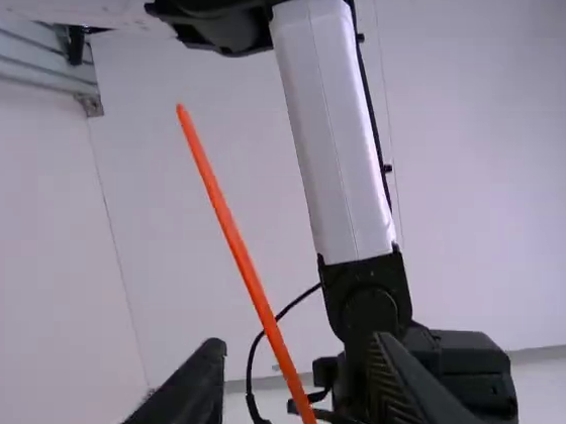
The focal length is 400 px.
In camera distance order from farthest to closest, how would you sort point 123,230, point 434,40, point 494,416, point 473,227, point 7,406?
1. point 123,230
2. point 473,227
3. point 434,40
4. point 7,406
5. point 494,416

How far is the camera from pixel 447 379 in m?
0.269

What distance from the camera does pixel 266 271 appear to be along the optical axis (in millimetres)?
845

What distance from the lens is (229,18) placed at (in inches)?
10.45

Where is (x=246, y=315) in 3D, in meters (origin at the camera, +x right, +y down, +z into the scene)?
(-0.080, 0.226, 0.867)

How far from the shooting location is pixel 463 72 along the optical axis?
2.444 feet

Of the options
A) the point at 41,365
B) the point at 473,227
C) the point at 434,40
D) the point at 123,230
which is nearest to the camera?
the point at 41,365

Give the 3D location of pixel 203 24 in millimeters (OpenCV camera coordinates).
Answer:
(-54, -128, 271)

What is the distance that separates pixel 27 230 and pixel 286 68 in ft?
1.815

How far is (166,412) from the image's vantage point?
62mm

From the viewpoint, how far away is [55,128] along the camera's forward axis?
2.372ft

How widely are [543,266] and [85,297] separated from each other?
35.50 inches

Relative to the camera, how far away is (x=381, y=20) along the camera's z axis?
74.3 centimetres

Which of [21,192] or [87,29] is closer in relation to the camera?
[21,192]

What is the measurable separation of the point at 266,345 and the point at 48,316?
0.431 m

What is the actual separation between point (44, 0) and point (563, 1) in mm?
850

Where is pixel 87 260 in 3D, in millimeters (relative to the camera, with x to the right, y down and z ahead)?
(-370, 93, 761)

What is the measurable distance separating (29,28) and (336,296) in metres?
0.670

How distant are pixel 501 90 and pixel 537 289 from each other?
414mm

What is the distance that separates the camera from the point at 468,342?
0.930 ft

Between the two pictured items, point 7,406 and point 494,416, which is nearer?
point 494,416

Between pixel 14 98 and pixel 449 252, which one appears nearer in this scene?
pixel 14 98

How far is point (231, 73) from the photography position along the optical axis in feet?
2.561
